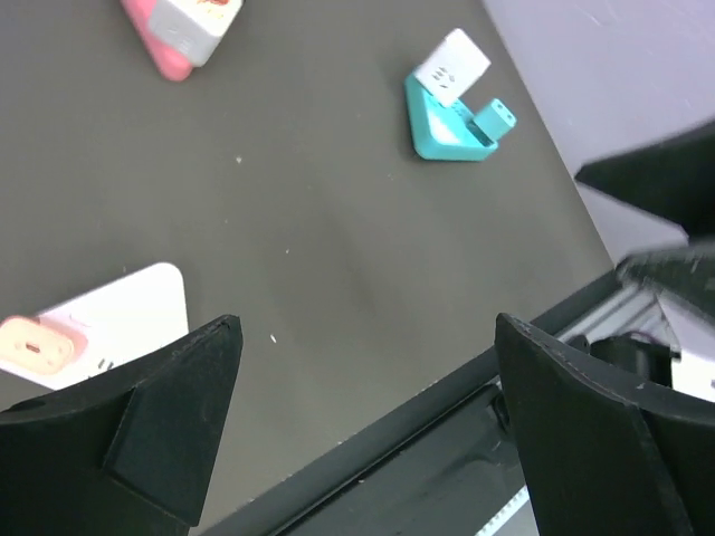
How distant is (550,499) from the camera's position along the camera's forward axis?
10.1cm

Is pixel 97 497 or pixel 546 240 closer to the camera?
pixel 97 497

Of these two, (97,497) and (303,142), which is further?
(303,142)

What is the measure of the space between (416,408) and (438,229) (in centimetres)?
21.7

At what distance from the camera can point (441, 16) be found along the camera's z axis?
2.195 ft

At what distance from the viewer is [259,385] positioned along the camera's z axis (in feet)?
1.303

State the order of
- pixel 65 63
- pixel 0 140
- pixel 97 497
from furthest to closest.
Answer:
1. pixel 65 63
2. pixel 0 140
3. pixel 97 497

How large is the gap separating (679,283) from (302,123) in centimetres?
41.0

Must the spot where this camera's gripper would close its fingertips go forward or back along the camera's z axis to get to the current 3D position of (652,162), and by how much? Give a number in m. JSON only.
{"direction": "forward", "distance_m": 0.101}

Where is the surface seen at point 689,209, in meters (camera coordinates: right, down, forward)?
(0.198, -0.036, 0.262)

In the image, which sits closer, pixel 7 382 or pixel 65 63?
pixel 7 382

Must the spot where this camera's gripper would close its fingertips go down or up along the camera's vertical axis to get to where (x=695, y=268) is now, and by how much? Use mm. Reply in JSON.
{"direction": "up", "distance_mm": 19}

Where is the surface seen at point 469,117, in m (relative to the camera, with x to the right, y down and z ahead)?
(0.142, -0.201, 0.579)

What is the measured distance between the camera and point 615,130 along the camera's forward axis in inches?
26.45

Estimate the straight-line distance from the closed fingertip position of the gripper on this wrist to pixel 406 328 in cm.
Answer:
34.3

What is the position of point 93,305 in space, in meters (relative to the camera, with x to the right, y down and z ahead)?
(-0.197, 0.027, 0.315)

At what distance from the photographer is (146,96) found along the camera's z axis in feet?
1.381

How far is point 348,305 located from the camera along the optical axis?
1.512 ft

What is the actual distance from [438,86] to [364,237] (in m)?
0.216

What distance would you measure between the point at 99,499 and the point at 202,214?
1.211ft

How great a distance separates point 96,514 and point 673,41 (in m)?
0.770

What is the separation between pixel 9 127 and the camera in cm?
36.0

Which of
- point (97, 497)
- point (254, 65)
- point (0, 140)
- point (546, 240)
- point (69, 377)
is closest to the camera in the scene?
point (97, 497)

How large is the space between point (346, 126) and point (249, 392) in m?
0.322

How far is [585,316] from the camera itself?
637 mm

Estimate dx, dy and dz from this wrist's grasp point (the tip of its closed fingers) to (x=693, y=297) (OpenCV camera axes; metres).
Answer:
(0.142, -0.007, 0.037)

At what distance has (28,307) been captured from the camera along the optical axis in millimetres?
333
